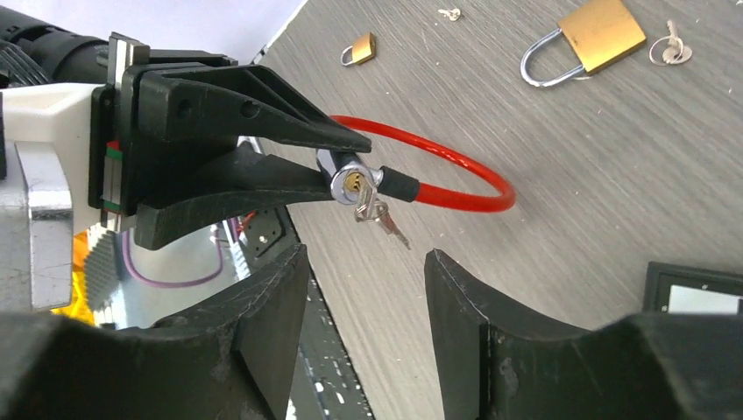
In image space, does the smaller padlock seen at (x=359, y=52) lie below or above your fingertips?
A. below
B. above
B. above
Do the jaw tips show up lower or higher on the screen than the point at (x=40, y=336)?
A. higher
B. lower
A. higher
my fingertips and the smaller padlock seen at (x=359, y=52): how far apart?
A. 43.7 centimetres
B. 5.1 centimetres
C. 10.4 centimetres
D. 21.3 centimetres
A. 43.7 centimetres
